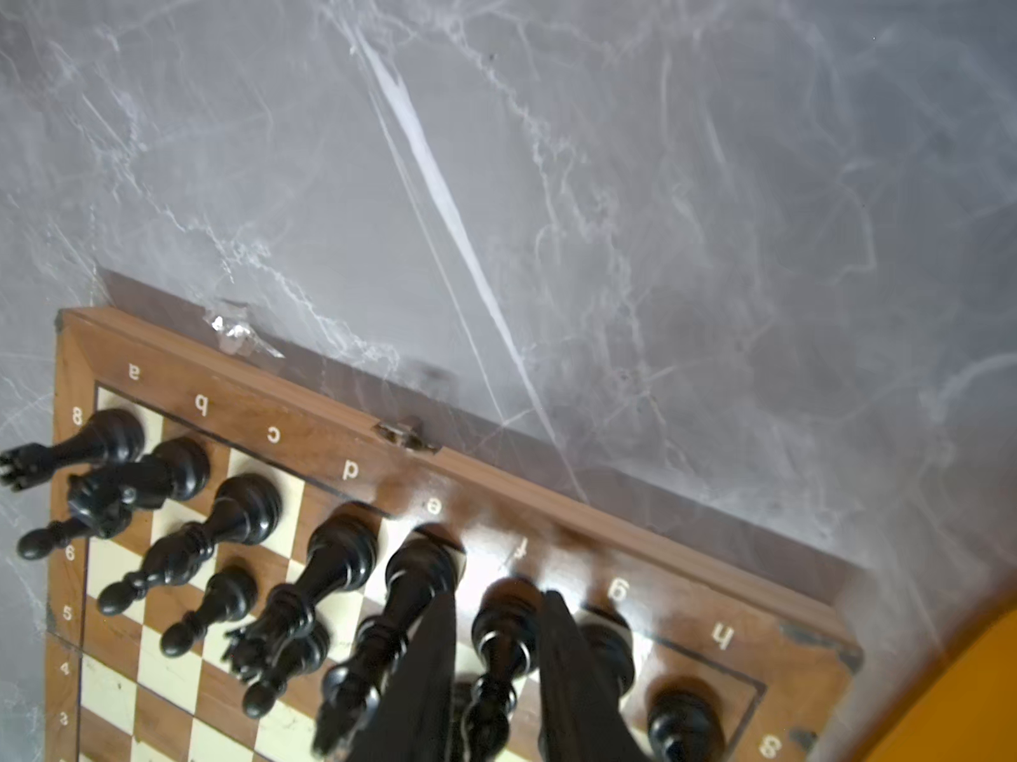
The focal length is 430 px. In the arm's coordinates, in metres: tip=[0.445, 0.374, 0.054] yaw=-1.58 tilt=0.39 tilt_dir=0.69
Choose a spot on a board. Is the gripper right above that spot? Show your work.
Board: pixel (732, 633)
Where the gripper would land: (510, 559)
Gap right in the picture ≈ 0.054 m
Gap up in the picture ≈ -0.011 m
Picture right, in the arm's axes = (cos(yaw), sin(yaw)) = (cos(-1.58), sin(-1.58)) = (-0.009, -1.000)
Picture up, in the arm's axes = (-sin(yaw), cos(yaw)) = (1.000, -0.009)
Move = gap right × picture right + gap up × picture up = 0.054 × (-0.009, -1.000) + (-0.011) × (1.000, -0.009) = (-0.011, -0.054) m
New position = tip + move = (0.445, 0.374) + (-0.011, -0.054) = (0.434, 0.320) m
Length of the move = √((-0.011)² + (-0.054)²) = 0.055 m
Lined up (within 0.02 m)? 0.055 ≥ 0.02, so no
